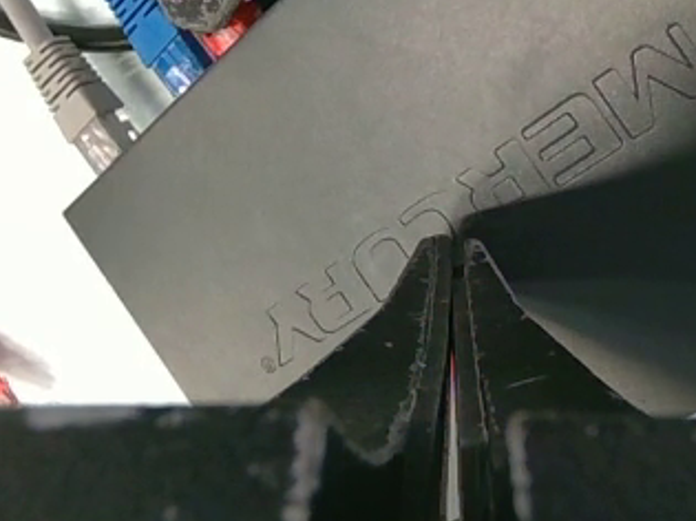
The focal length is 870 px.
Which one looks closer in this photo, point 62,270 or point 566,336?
point 566,336

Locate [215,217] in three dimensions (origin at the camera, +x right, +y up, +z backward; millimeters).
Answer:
(-27, 9, -183)

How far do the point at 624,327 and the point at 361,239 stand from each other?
0.170 feet

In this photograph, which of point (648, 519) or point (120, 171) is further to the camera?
point (120, 171)

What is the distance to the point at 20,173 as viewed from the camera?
9.54 inches

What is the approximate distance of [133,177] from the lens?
190mm

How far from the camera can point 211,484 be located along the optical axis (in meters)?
0.035

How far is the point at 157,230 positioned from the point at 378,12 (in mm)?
72

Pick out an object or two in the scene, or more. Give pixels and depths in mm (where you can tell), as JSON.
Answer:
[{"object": "red plug", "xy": [235, 25], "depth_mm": 172}, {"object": "blue plug", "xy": [153, 18]}, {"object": "gray plug", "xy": [78, 96], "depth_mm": 200}]

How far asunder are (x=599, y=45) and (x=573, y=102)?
0.035 ft

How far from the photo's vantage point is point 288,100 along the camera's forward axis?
16.5cm

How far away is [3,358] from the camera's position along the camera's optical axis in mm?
273

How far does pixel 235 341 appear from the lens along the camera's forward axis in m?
0.190

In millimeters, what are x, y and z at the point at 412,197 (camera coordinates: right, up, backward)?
(12, 12, -159)

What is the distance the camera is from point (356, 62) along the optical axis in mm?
155

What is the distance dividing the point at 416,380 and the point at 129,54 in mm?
150

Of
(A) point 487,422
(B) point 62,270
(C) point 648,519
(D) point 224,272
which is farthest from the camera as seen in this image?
(B) point 62,270

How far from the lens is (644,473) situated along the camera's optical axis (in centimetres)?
3.3
